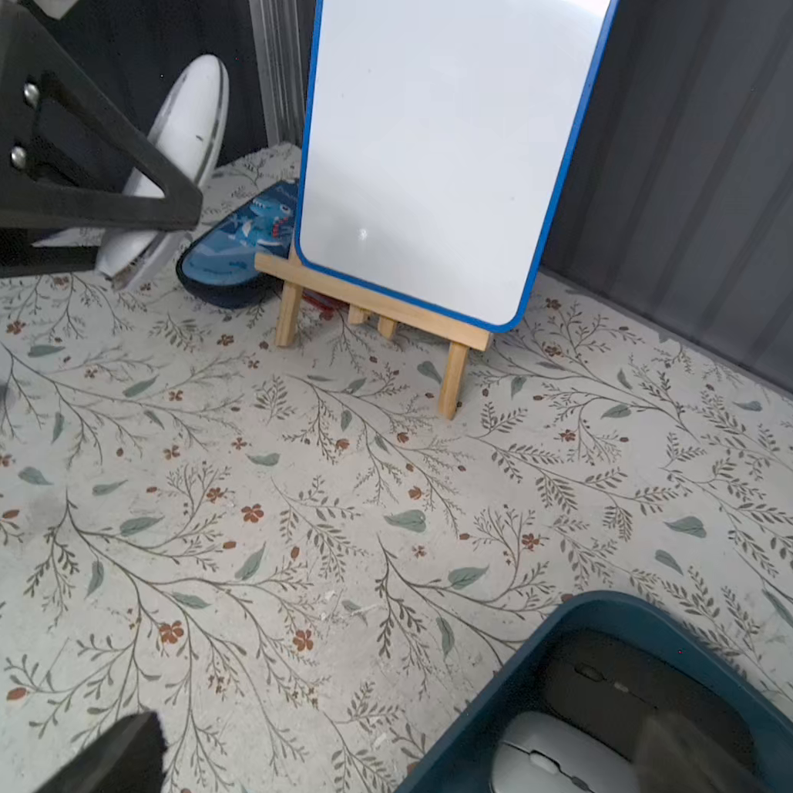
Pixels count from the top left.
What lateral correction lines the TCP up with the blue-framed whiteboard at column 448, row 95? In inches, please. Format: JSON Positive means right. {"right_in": 1.0}
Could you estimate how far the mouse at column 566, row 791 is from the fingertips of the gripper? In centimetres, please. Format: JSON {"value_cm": 21.4}
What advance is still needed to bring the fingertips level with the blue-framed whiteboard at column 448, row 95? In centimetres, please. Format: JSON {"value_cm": 37.2}
